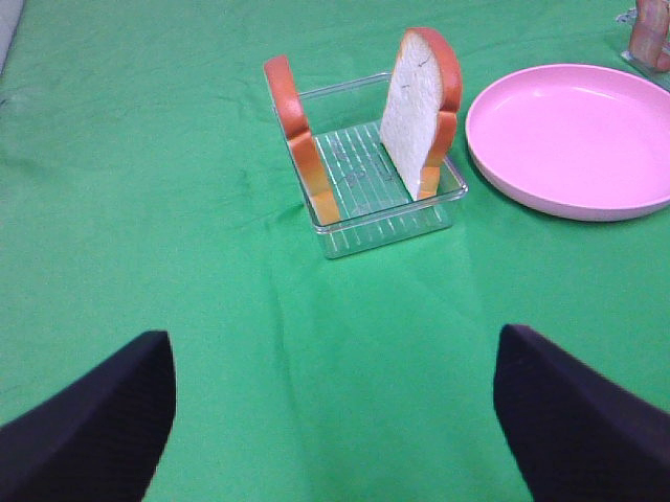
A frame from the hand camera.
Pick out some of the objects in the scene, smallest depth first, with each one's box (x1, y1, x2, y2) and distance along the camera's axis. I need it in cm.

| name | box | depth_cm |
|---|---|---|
| wire dish rack | [289, 72, 468, 258] | 48.6 |
| pink oval plate | [466, 64, 670, 221] | 51.2 |

